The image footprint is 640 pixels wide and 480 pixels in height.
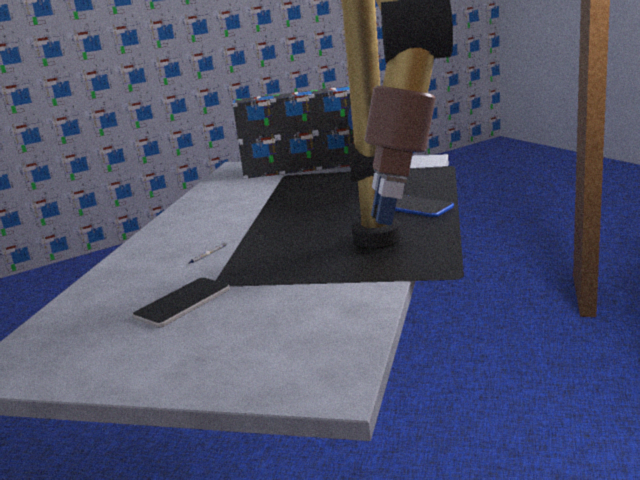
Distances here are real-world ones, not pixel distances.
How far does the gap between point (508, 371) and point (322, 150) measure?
1208 millimetres

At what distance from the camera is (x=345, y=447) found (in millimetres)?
2283

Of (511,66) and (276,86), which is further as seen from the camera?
(511,66)

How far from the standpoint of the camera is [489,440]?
7.355ft

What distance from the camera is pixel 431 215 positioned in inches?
57.76

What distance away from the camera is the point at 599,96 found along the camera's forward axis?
2551 mm

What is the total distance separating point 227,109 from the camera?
4.347 meters

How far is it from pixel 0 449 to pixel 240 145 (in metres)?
1.443

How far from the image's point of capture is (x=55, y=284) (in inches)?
147.92

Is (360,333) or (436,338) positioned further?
(436,338)

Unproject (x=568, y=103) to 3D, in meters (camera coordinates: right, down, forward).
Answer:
(1.698, -0.933, 4.941)

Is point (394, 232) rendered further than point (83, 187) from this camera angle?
No

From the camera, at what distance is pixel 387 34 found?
808mm

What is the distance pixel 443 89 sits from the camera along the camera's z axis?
517.2cm

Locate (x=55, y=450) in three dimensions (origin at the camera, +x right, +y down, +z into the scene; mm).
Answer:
(-887, 706, 2425)

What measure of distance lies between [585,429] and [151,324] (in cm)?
161.1

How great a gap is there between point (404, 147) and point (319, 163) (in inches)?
41.37
